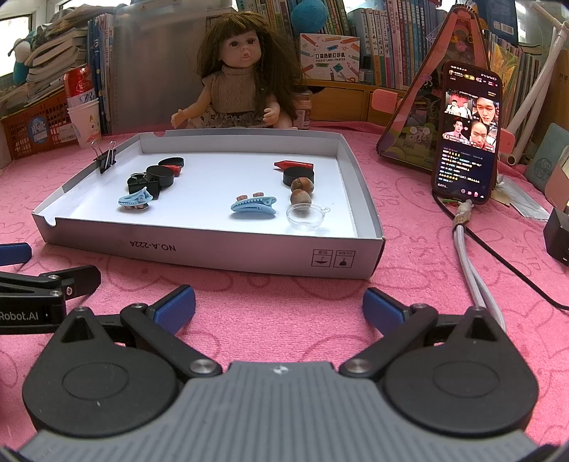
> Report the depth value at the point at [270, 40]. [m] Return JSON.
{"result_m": 0.36}
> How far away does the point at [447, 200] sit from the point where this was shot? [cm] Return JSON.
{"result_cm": 26}
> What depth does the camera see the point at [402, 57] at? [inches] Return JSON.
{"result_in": 17}
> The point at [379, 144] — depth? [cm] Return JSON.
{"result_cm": 34}
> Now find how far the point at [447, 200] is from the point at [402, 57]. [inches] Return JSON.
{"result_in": 15}
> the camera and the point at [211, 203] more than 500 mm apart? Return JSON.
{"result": false}
